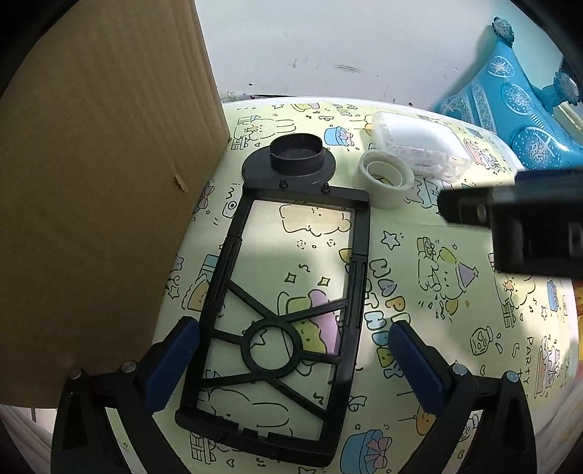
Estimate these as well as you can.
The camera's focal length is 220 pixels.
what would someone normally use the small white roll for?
it looks like a roll of tape, which is normally used for sticking or sealing things.
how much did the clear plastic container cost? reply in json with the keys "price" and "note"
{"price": null, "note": "can't tell the price from the photo"}
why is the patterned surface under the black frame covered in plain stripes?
it isn't striped, it's covered in little cartoon-style drawings.
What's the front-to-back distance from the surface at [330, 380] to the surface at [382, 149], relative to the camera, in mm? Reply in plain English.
The depth of the surface at [382, 149] exceeds that of the surface at [330, 380] by 51 millimeters.
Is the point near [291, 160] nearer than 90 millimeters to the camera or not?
No
